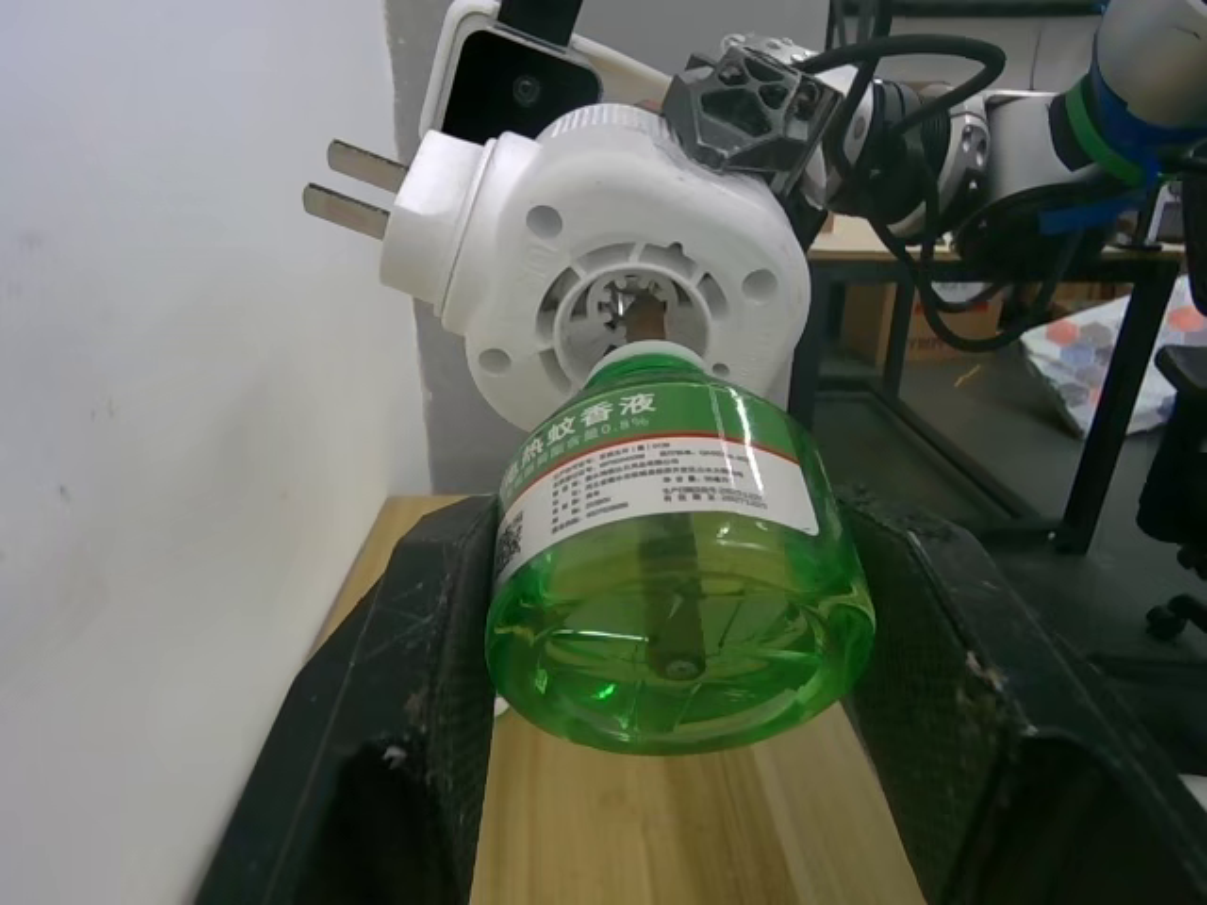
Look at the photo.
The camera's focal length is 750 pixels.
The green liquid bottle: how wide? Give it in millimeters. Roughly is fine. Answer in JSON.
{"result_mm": 37}
